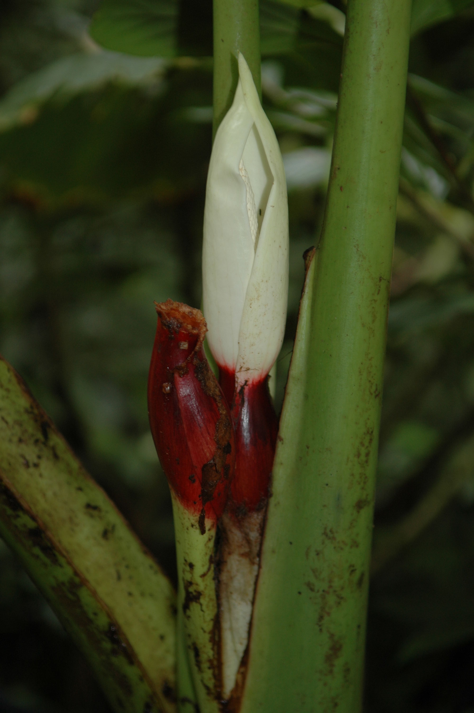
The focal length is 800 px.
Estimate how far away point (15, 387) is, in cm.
26.0
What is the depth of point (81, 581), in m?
0.260
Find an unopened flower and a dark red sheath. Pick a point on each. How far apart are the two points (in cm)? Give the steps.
Unopened flower: pixel (247, 339), depth ≈ 25.9 cm
Dark red sheath: pixel (189, 413), depth ≈ 24.6 cm
Offset in the image plane ≈ 2.9 cm
Depth offset = 25.9 - 24.6 = 1.3 cm
Distance = sqrt(offset in the image plane^2 + depth offset^2) = sqrt(2.9^2 + 1.3^2) = 3.2 cm
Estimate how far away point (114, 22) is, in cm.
34.3
